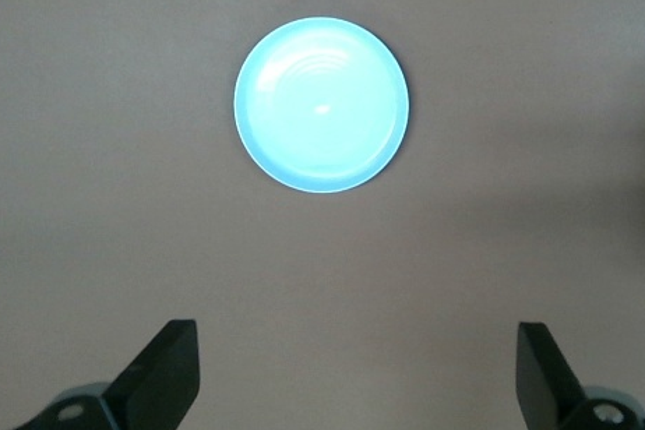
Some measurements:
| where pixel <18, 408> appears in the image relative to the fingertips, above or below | Below |
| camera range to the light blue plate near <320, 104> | 23.0 in |
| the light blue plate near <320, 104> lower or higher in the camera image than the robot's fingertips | Higher |
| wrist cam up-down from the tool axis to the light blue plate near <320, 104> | Up: 2.9 in |
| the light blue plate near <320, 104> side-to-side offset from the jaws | Left: 2.6 in |
